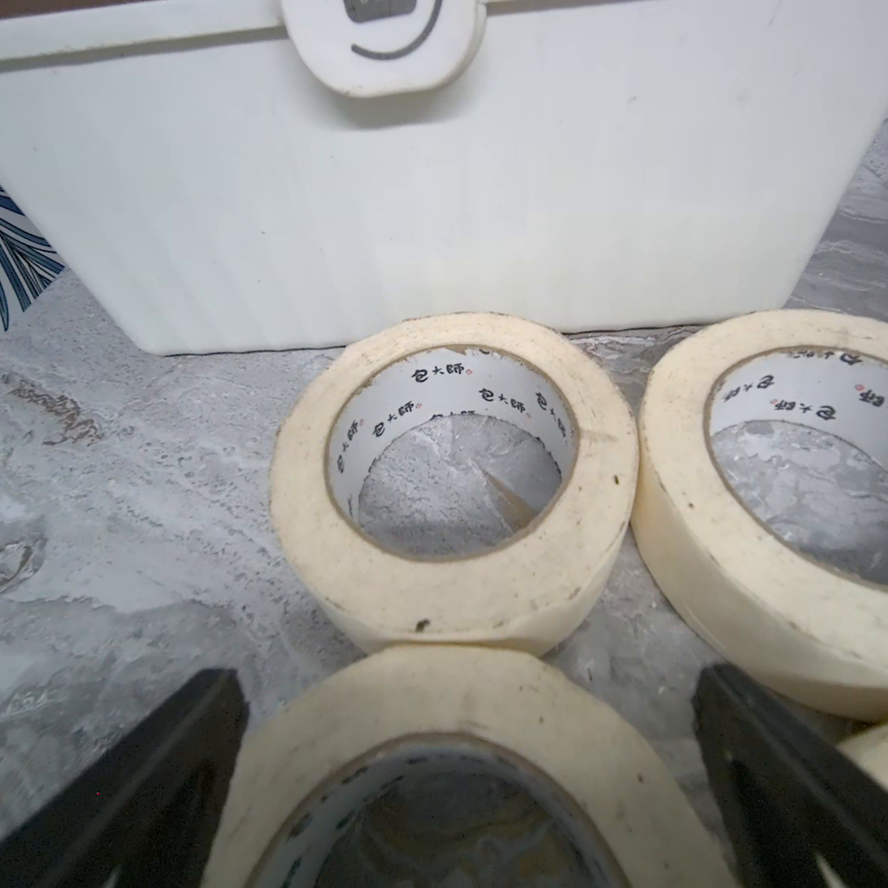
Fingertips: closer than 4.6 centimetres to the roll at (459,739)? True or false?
True
